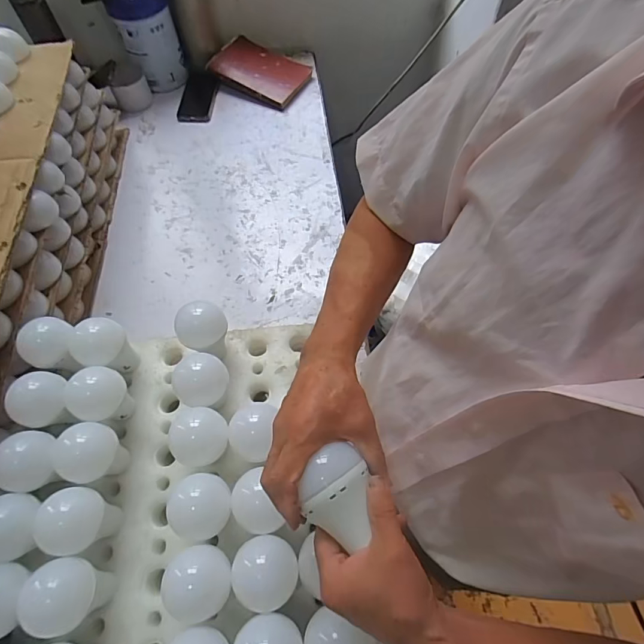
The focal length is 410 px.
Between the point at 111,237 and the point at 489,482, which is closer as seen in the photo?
the point at 489,482

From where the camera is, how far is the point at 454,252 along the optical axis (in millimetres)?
307

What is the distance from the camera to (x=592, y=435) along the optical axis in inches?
9.27

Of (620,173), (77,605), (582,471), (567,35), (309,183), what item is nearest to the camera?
(620,173)

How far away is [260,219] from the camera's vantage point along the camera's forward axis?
80.7 centimetres

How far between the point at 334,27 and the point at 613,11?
99.3 cm

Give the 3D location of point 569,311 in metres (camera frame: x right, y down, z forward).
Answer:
(0.134, -0.006, 0.224)

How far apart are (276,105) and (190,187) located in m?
0.294

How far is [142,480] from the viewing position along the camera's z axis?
1.707ft

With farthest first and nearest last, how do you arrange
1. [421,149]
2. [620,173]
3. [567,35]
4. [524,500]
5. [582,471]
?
[421,149], [524,500], [582,471], [567,35], [620,173]

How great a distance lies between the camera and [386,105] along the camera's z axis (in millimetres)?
1040

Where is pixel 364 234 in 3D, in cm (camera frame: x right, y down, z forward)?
(4.4, -9.0, 42.9)

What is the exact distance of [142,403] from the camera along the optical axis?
0.567 meters

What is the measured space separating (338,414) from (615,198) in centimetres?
23.4

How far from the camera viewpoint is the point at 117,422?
0.550 meters

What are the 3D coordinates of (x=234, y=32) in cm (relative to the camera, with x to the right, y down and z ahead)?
(-20.6, -68.3, 97.3)

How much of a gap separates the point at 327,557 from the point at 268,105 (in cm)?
93.9

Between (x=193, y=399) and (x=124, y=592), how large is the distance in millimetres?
227

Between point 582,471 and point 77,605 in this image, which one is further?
point 77,605

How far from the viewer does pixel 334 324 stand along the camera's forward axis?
0.386m

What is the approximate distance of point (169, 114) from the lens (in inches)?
37.69

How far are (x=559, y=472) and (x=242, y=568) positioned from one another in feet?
1.028

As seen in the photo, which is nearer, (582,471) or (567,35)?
(567,35)
